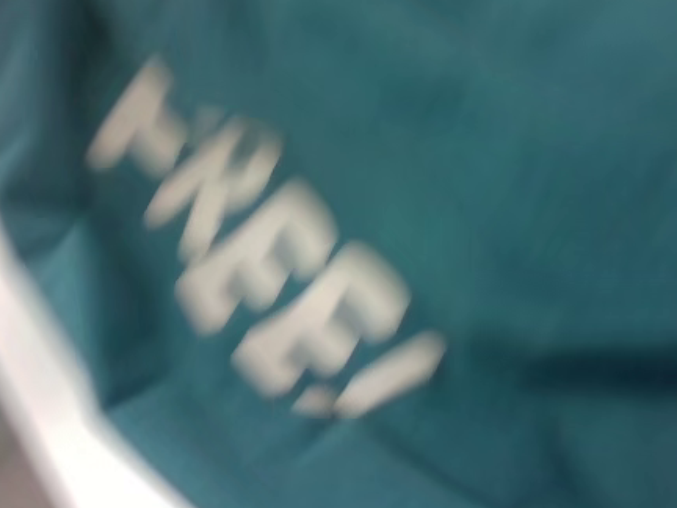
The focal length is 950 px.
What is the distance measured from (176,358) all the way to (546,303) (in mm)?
159

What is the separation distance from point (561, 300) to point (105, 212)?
0.733ft

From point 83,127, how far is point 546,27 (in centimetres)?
23.2

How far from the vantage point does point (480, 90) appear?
1.177 ft

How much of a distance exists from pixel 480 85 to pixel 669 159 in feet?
0.257

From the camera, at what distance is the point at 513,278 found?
33.2cm

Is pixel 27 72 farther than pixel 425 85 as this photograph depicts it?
Yes

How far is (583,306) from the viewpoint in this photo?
1.034 feet

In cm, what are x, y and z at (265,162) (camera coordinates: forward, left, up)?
(40.7, 3.1, 3.9)

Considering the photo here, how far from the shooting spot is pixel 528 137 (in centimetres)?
34.2

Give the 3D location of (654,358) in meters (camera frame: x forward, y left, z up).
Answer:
(0.299, -0.100, -0.033)

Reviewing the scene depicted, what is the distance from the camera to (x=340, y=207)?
38.3cm

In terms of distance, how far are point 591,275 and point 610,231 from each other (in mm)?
17

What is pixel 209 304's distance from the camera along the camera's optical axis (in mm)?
395

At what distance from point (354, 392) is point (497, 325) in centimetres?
6.1

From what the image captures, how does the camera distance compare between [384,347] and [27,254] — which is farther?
[27,254]

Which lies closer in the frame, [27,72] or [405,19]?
[405,19]

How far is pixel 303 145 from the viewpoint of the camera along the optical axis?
1.314 feet

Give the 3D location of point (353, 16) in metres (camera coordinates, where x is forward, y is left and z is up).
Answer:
(0.400, -0.006, 0.100)

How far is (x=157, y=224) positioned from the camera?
1.397 ft

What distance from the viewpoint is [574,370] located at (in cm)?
31.3
